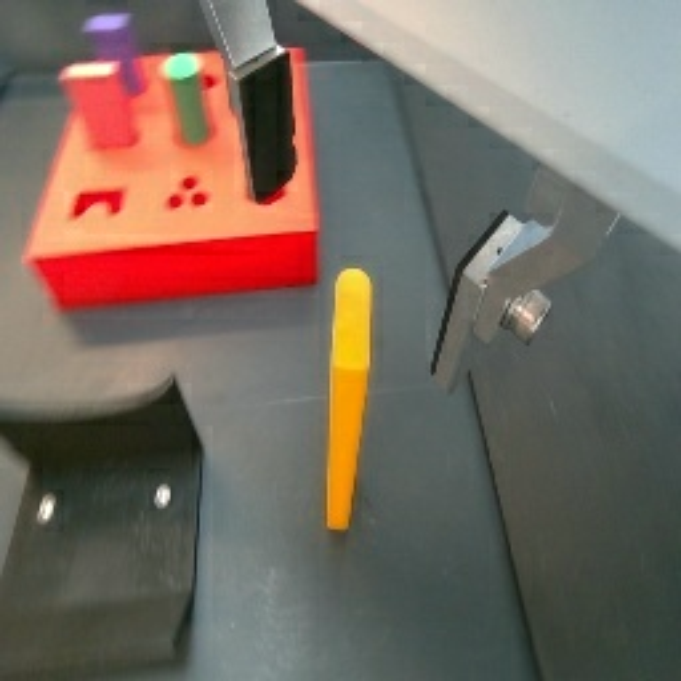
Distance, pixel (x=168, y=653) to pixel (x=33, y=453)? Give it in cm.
14
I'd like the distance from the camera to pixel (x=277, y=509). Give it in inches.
11
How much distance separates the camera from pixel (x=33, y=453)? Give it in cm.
27
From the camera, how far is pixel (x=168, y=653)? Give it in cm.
22
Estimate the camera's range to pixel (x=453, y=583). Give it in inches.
11
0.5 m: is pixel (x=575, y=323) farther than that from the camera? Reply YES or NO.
NO
